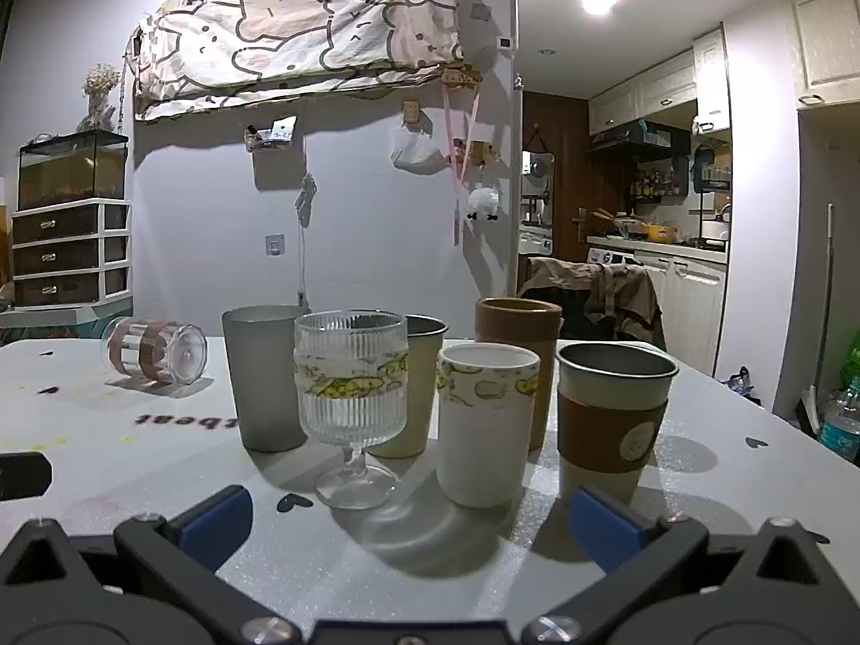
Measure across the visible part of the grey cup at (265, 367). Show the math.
Actual size ≈ 12.6 cm
Edge pixels: (265, 305), (265, 451)
Size in pixels = 451 - 305 = 146 px
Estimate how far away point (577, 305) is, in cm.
138.4
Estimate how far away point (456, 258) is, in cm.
137.2
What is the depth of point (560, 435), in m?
0.322
